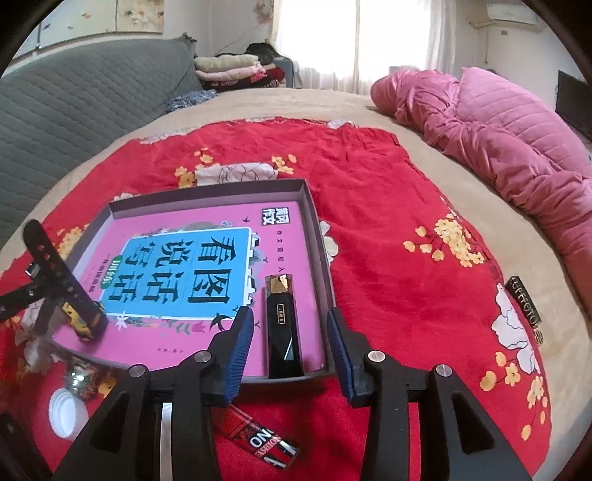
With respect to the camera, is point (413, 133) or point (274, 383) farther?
point (413, 133)

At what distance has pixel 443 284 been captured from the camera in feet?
0.648

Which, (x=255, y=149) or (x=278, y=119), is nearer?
(x=255, y=149)

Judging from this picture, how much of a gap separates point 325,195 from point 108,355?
0.318 metres

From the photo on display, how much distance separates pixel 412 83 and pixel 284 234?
84.2cm

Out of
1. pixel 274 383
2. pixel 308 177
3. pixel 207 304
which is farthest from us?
pixel 308 177

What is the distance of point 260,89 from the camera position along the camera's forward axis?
1315 millimetres

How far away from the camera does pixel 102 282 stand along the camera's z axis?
0.194 meters

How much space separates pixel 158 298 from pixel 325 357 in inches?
6.13

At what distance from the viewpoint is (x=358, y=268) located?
0.699ft

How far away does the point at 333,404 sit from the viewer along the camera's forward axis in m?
0.132

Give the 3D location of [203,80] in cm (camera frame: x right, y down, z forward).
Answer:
(-70.3, -138.3, 133.5)

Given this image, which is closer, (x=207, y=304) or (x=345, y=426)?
(x=345, y=426)

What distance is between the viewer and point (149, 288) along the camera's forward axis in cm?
19.2

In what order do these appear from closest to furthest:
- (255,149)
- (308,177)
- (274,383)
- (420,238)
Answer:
1. (274,383)
2. (420,238)
3. (308,177)
4. (255,149)

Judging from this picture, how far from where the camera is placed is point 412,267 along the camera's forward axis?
214 millimetres

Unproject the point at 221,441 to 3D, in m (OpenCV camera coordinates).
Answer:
(-0.048, 0.128, 0.112)

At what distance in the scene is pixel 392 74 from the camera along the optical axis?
702 mm

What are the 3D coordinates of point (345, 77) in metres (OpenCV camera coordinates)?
(0.602, -1.990, 1.972)

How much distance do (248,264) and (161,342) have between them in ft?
0.358

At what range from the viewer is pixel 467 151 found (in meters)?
0.445

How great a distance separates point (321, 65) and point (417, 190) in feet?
8.431

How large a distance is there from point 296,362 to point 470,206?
421mm
